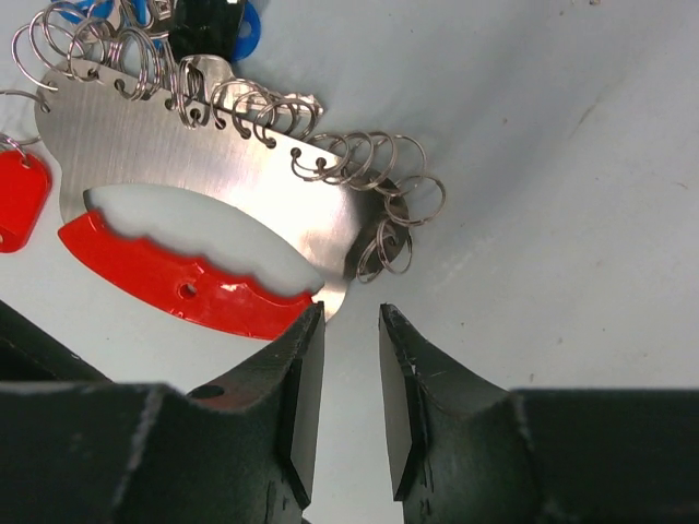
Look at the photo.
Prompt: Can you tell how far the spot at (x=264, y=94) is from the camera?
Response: 16.1 cm

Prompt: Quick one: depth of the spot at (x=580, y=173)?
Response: 16.6 cm

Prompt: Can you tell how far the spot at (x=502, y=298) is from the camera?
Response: 18.3 cm

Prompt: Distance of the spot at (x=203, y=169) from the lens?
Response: 17.3 cm

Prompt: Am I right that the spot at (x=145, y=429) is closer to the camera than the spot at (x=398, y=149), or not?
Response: Yes

